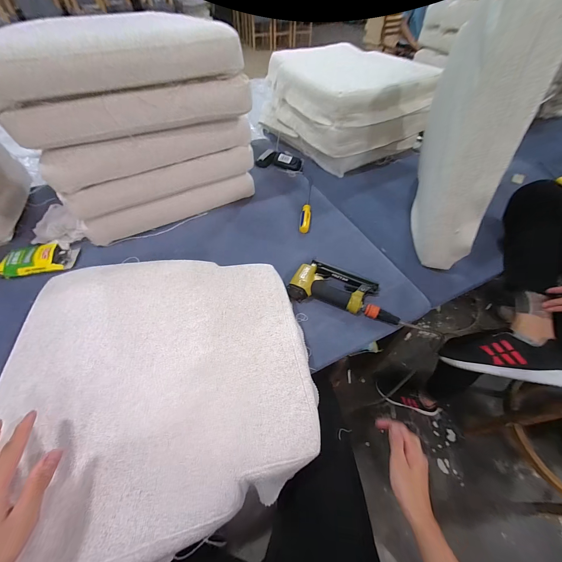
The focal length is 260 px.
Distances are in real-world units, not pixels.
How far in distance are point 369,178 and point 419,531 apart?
957 millimetres

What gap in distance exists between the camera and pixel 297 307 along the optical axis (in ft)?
2.004

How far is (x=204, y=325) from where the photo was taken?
1.583ft

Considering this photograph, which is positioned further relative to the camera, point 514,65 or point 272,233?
point 272,233

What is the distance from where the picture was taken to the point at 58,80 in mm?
470

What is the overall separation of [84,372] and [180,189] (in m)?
0.523

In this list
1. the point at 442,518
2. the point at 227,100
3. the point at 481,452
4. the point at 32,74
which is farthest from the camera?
the point at 481,452

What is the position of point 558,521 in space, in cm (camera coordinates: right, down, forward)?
(99.8, 86.4, 91.9)

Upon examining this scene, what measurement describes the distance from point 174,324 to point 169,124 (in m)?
0.463

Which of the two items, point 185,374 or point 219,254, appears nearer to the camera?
point 185,374

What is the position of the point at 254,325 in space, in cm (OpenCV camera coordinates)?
(-4.9, 8.6, 48.6)

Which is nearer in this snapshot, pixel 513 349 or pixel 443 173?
pixel 443 173

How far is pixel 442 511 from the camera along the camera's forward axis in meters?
0.984

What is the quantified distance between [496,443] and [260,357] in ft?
4.263

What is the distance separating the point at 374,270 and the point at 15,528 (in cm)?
71.8

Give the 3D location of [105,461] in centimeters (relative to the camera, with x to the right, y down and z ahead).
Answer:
(-24.6, 25.4, 35.7)

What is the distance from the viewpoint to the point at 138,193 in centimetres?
68.3

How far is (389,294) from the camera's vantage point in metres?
0.631

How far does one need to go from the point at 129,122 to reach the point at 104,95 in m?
0.057

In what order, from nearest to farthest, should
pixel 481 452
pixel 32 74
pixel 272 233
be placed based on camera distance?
pixel 32 74 < pixel 272 233 < pixel 481 452

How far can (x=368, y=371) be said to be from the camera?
1266 mm

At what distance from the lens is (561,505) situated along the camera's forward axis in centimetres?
93.6

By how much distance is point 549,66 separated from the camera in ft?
1.207
